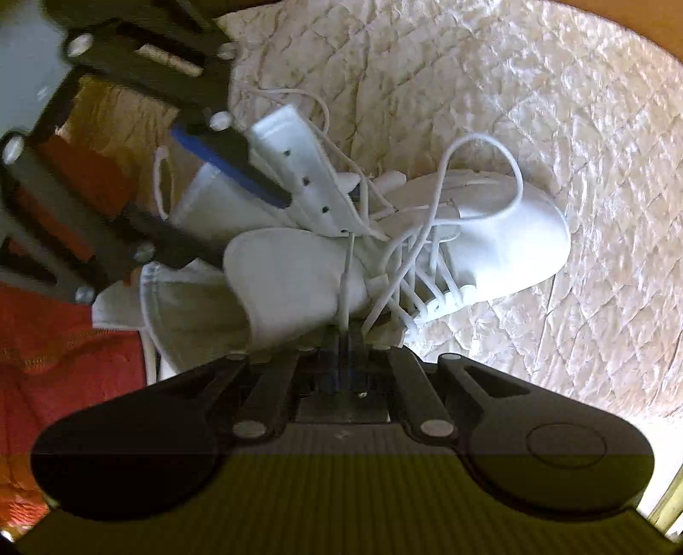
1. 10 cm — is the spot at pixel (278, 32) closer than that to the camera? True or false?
False.
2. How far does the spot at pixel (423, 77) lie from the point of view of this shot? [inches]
10.2 in.
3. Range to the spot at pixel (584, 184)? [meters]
0.245 m.
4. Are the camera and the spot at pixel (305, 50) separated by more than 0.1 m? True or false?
True.
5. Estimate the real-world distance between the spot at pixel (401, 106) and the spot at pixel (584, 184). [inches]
7.9 in.
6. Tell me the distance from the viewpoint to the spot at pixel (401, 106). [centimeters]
26.9 cm.
